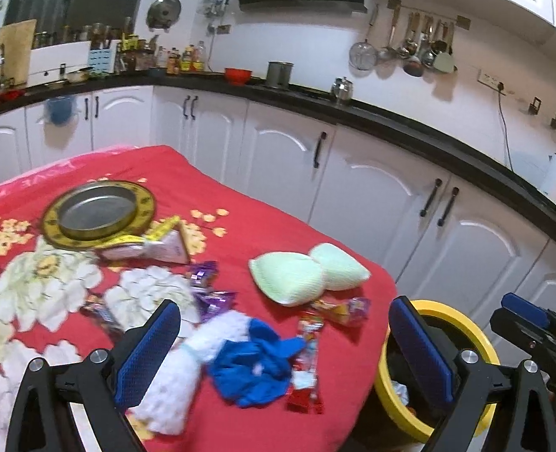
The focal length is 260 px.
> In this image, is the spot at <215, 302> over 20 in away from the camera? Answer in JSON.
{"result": false}
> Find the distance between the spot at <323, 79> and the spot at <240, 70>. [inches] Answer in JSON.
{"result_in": 19.2}
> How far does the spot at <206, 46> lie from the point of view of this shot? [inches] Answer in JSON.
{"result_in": 63.3}
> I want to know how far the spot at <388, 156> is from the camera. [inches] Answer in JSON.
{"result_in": 27.8}
